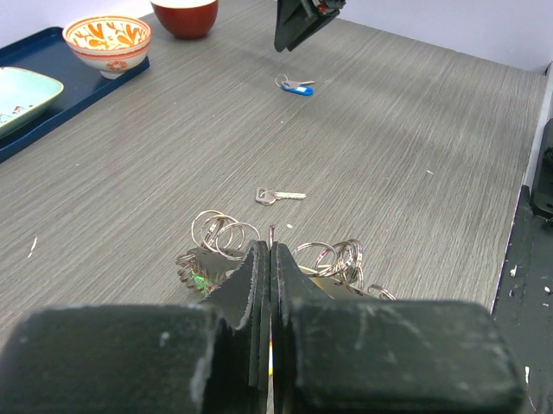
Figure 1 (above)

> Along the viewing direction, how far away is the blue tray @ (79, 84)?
The z-distance from the camera to the blue tray @ (79, 84) is 0.481 meters.
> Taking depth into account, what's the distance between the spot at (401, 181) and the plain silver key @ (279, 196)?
Going straight from the spot at (401, 181) to the plain silver key @ (279, 196) covers 0.140 meters.
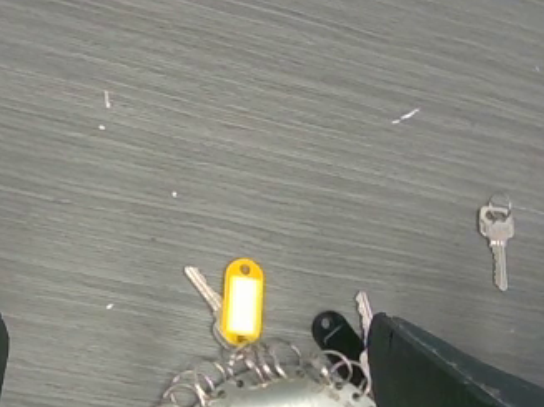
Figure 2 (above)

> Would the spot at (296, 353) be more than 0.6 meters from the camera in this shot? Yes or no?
no
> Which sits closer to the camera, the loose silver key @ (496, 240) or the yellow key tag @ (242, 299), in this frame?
Between the yellow key tag @ (242, 299) and the loose silver key @ (496, 240), the nearer to the camera turns out to be the yellow key tag.
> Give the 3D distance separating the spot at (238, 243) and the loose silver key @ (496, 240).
The loose silver key @ (496, 240) lies at a distance from the spot at (238, 243) of about 0.164 meters.
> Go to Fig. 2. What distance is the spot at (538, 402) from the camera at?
The spot at (538, 402) is at a depth of 0.093 meters.
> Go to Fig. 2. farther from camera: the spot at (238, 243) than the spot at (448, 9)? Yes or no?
no
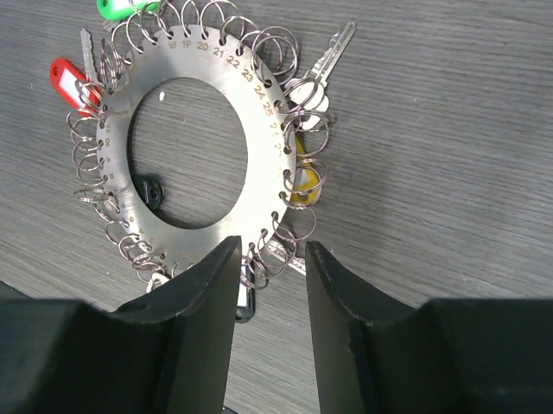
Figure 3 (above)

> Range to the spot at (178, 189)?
Relative to the camera, the spot at (178, 189) sits at a depth of 0.207 meters.
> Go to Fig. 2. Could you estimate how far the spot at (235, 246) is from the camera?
The range from the camera to the spot at (235, 246) is 0.363 meters.
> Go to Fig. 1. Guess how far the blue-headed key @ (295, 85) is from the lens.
In camera coordinates, the blue-headed key @ (295, 85) has a depth of 0.500 meters.
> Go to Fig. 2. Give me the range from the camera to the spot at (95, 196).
The distance between the lens and the spot at (95, 196) is 0.348 meters.
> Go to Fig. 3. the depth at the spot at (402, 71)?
The spot at (402, 71) is at a depth of 0.151 meters.
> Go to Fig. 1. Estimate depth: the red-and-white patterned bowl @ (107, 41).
The estimated depth of the red-and-white patterned bowl @ (107, 41) from the camera is 0.505 meters.
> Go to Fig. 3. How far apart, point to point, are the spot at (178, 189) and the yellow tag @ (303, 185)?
The 3D distance between the spot at (178, 189) and the yellow tag @ (303, 185) comes to 0.080 meters.
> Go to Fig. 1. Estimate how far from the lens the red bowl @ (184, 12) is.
The red bowl @ (184, 12) lies at roughly 0.532 meters from the camera.
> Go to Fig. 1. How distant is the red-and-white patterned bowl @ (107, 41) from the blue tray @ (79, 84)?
Measured point to point, the blue tray @ (79, 84) and the red-and-white patterned bowl @ (107, 41) are 0.082 meters apart.
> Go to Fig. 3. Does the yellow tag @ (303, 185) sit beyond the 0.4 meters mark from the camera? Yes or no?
no
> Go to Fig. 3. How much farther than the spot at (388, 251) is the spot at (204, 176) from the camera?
The camera's distance to the spot at (204, 176) is greater than its distance to the spot at (388, 251) by 0.031 meters.
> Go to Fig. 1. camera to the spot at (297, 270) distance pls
Looking through the camera, the spot at (297, 270) is about 0.108 meters away.
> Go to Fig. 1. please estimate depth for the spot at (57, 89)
Looking through the camera, the spot at (57, 89) is about 0.430 meters away.
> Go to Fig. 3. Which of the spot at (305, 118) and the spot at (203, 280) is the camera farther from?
Comparing how far the spot at (305, 118) and the spot at (203, 280) are from the camera, the farther is the spot at (305, 118).
